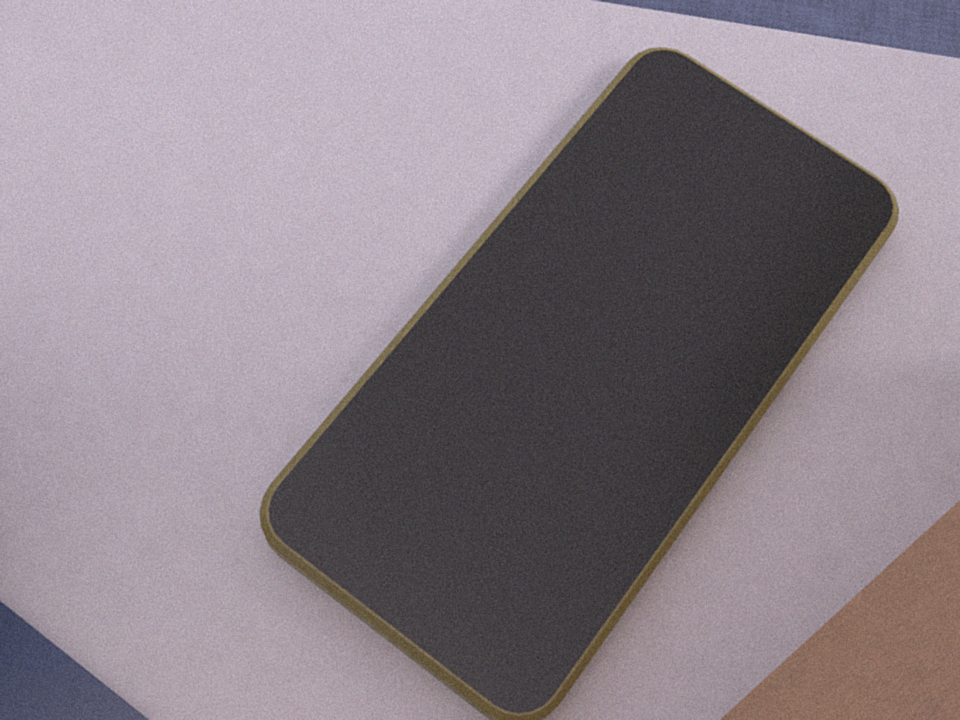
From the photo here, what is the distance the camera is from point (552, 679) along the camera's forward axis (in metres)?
0.26

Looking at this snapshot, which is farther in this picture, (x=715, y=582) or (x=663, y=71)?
(x=663, y=71)

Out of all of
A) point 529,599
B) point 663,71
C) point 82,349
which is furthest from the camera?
point 663,71

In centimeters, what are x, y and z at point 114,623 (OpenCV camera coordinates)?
(-7.4, 5.3, 26.8)

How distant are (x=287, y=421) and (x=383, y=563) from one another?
40 millimetres

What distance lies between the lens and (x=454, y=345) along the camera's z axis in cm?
28.5

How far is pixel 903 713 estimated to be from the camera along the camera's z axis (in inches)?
4.54

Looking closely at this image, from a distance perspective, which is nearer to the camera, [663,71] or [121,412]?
[121,412]

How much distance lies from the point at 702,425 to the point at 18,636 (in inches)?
5.73

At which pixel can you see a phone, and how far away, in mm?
[579, 383], 284 mm

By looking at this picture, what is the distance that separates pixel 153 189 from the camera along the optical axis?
30.4 cm

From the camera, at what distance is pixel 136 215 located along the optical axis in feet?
0.99

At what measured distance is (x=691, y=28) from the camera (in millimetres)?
329

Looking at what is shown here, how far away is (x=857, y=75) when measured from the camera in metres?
0.33

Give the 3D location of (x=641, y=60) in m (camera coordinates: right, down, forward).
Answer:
(0.038, -0.071, 0.315)

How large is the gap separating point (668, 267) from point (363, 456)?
80mm

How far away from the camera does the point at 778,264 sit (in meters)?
0.30

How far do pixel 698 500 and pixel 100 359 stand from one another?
13.2 cm
